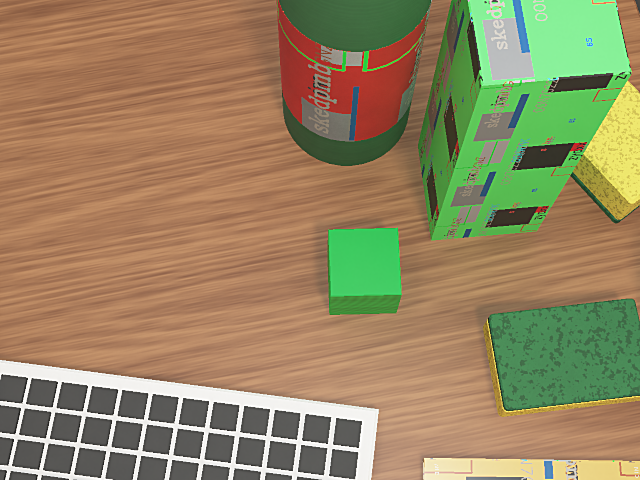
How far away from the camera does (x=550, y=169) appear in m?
0.592

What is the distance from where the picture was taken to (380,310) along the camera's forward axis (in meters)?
0.667

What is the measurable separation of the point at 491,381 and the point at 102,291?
0.258 metres

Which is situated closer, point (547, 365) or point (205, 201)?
point (547, 365)

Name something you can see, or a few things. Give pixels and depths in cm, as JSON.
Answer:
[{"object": "sponge", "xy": [564, 356], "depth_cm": 63.9}]

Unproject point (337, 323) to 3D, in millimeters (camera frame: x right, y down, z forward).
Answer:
(11, 54, 673)

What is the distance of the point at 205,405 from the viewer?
0.637 m

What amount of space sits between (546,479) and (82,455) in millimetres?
282

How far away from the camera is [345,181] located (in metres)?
0.706

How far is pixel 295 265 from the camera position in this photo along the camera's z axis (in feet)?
2.249

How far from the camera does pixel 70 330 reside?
2.197 ft

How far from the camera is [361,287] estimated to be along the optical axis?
0.635m

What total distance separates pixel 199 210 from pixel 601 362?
278 mm

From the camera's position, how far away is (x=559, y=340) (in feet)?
2.107

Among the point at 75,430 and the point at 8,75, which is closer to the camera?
the point at 75,430

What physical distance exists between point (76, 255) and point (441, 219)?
241 mm

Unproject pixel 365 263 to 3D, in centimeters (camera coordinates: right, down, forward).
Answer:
(2.8, 1.5, 64.0)

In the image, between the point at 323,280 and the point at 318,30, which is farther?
the point at 323,280
